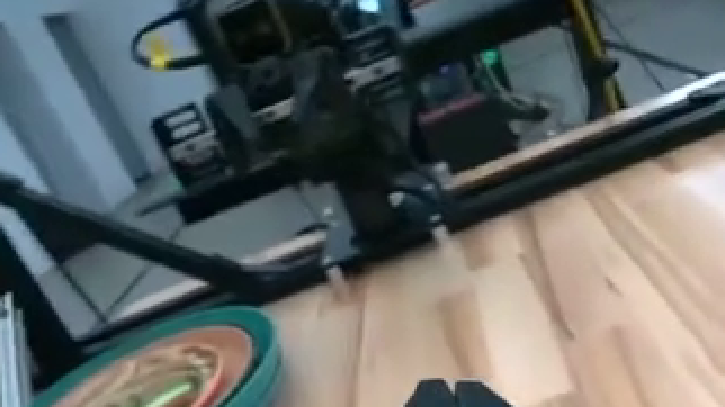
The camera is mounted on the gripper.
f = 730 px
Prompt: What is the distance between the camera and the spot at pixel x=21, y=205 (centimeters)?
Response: 71 centimeters

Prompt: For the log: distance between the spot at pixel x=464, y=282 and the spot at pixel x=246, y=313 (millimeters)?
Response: 179 millimeters

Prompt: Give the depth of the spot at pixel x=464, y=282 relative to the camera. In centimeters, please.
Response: 59 centimeters

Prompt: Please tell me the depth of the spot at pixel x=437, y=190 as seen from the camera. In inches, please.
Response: 28 inches

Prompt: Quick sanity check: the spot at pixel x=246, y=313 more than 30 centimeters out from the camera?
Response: yes

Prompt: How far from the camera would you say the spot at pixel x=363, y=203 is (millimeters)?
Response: 698 millimeters

